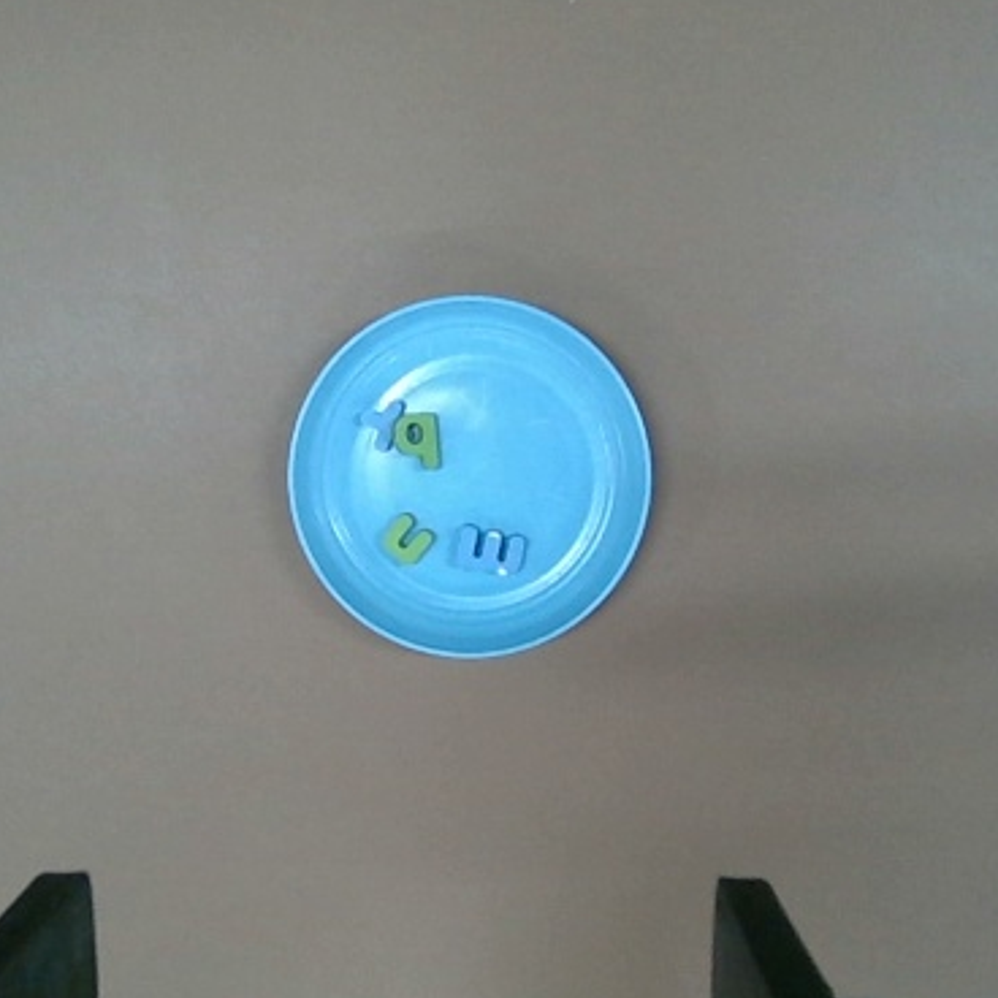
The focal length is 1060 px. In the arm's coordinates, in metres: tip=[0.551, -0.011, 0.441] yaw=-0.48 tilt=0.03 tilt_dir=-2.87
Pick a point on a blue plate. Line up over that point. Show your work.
Blue plate: at (470, 473)
Where the gripper would land: (469, 565)
Offset right in the image ≈ 0.001 m
Offset up in the image ≈ 0.052 m
Image right, in the arm's axes = (cos(yaw), sin(yaw)) = (cos(-0.48), sin(-0.48)) = (0.887, -0.462)
Image up, in the arm's axes = (-sin(yaw), cos(yaw)) = (0.462, 0.887)
Move = offset right · image right + offset up · image up = 0.001 · (0.887, -0.462) + 0.052 · (0.462, 0.887) = (0.025, 0.046) m
New position = tip + move = (0.551, -0.011) + (0.025, 0.046) = (0.576, 0.035) m
Distance to move = √(0.025² + 0.046²) = 0.052 m
Lined up already (within 0.02 m)? 0.052 ≥ 0.02, so no
